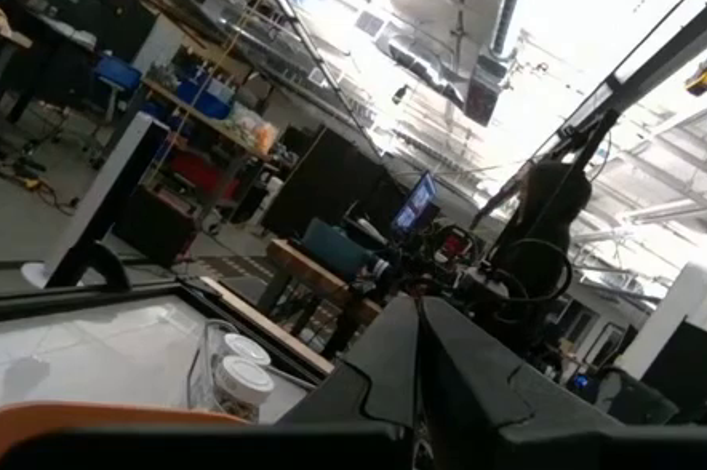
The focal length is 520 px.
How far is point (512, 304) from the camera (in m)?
0.612
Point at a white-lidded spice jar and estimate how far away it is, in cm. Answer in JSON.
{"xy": [243, 382], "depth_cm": 38.0}
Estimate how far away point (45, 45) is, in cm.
366.6
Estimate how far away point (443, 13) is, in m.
4.144
